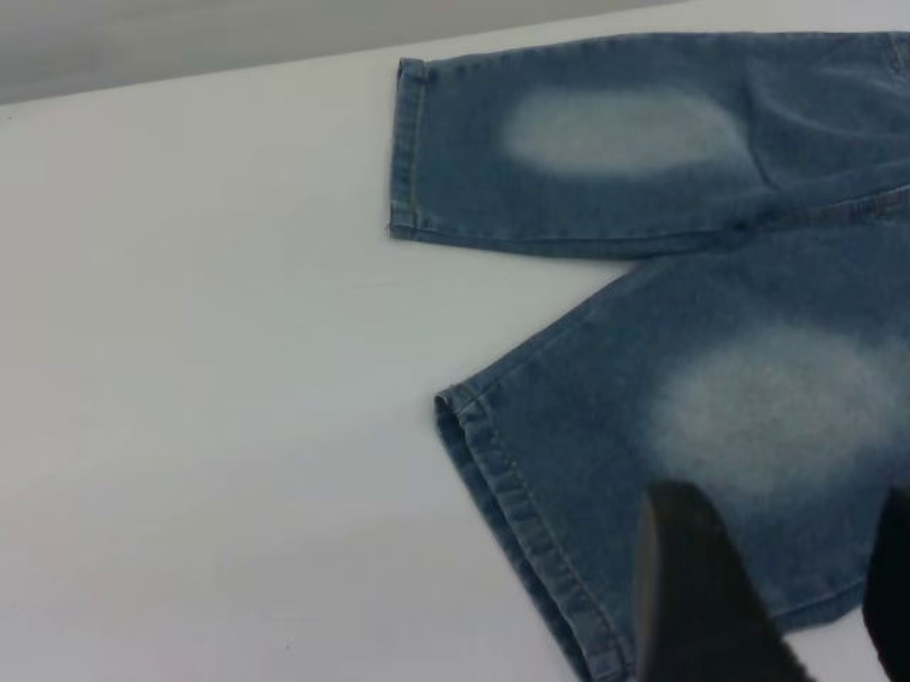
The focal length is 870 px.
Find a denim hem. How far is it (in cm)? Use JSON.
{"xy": [579, 624], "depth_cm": 42.3}
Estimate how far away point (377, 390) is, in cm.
52.0
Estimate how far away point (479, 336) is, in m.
0.541
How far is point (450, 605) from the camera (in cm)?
44.1
